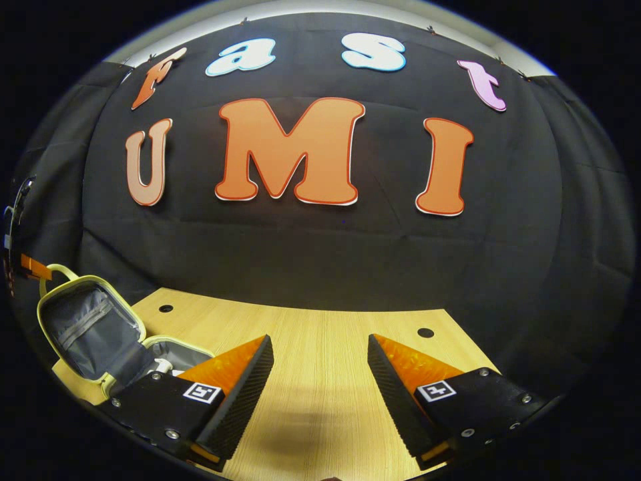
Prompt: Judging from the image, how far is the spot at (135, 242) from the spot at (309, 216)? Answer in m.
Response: 0.606

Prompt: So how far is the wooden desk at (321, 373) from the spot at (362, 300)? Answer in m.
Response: 0.276

